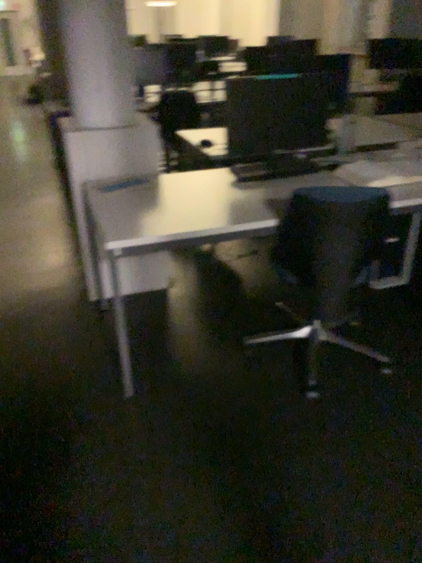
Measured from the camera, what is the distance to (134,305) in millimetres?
2691

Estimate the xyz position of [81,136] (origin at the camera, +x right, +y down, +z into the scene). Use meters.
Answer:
(-0.65, -0.70, 2.39)

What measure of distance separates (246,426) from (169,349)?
61 cm

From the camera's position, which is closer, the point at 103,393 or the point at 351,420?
the point at 351,420

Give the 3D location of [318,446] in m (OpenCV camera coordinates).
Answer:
(0.41, 0.64, 1.78)

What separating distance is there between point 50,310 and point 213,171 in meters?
1.19

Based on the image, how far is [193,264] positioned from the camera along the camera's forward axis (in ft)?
10.3

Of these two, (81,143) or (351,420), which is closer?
(351,420)

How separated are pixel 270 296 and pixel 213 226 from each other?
3.33 ft

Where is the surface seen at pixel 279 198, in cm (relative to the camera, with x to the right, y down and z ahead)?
(30, -34, 207)

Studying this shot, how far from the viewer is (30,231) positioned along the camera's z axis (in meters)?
3.74

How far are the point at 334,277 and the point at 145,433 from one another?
0.96 m

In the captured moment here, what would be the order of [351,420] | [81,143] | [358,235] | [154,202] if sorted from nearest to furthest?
[358,235] → [351,420] → [154,202] → [81,143]

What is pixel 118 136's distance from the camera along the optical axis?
2.43 metres

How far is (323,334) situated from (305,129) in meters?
1.05

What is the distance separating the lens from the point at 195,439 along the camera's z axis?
5.96ft

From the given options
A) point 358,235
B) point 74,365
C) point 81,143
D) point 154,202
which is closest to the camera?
point 358,235

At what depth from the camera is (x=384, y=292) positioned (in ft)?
8.13

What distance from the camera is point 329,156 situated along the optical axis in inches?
98.4

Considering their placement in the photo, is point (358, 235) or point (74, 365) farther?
point (74, 365)

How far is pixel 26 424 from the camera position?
1.90 m

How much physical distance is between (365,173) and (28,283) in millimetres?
2066

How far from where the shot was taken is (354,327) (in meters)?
2.31
